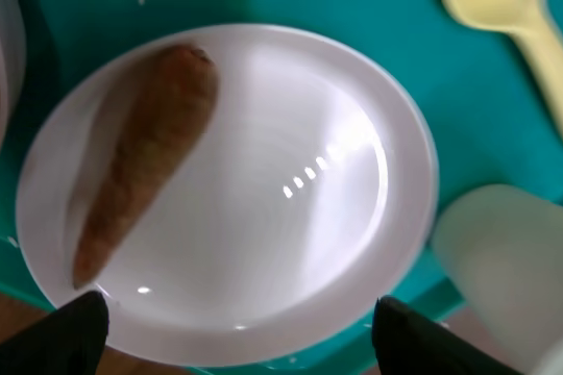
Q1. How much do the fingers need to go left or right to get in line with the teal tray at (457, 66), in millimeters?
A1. Right by 97 mm.

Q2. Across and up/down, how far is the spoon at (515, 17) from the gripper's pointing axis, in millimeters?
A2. Right by 108 mm, up by 75 mm.

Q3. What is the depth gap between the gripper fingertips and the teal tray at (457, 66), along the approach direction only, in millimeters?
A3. About 88 mm.

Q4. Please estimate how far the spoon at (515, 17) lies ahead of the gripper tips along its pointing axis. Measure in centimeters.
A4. About 7.7 cm.

